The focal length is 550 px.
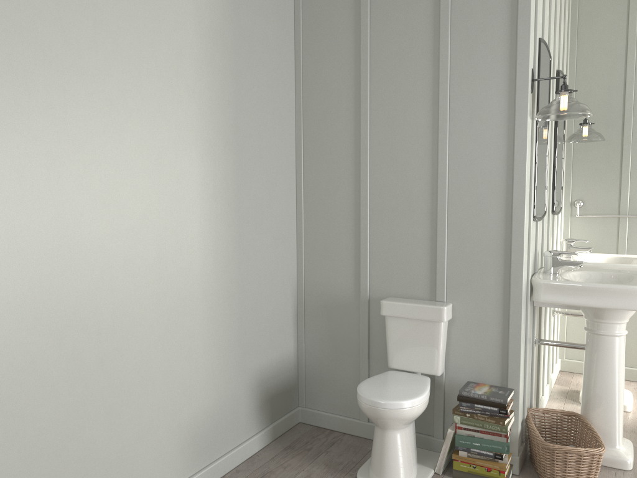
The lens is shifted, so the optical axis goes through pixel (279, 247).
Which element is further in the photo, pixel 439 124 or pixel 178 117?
pixel 439 124

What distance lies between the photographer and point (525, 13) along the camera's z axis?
7.76 ft

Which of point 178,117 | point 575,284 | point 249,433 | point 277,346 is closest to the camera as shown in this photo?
point 178,117

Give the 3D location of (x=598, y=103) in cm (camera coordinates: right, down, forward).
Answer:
(218, -99, 376)

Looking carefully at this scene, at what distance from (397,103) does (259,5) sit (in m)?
0.83

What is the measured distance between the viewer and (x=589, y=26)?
12.3 feet

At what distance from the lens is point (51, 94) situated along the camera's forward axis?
1.75m

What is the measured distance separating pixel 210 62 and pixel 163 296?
1034 millimetres

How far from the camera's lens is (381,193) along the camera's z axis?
110 inches

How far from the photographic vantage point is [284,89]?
2915 mm

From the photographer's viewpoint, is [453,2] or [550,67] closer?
[453,2]

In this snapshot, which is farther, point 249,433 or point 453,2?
point 249,433

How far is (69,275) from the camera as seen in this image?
1834 mm

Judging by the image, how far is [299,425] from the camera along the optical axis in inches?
123

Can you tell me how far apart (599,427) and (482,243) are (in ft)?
3.57

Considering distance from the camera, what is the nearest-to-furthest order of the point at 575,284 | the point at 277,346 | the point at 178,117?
1. the point at 178,117
2. the point at 575,284
3. the point at 277,346

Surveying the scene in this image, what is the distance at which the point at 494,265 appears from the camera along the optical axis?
253 centimetres

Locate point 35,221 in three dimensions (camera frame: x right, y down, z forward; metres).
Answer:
(-0.77, -0.08, 1.72)

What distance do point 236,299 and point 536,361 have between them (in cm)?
171

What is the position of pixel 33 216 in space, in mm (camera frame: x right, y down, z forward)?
(-768, -98, 1715)

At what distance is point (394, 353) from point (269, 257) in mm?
793

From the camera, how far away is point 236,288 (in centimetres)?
263

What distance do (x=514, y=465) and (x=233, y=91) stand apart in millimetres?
2166
